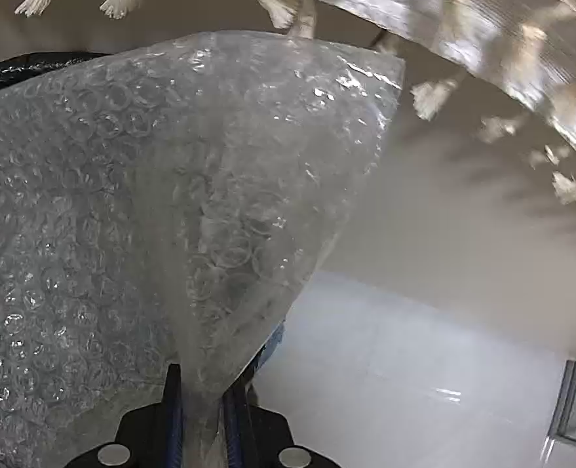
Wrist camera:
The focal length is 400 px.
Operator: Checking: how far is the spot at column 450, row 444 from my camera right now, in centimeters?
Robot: 96.7
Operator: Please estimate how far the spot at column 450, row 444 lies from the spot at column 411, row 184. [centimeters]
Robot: 98.6
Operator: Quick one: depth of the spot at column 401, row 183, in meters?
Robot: 0.296
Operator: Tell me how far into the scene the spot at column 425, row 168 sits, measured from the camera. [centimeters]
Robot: 26.2
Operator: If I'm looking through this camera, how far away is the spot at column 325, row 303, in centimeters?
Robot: 90.9
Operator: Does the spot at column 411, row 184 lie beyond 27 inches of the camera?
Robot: no
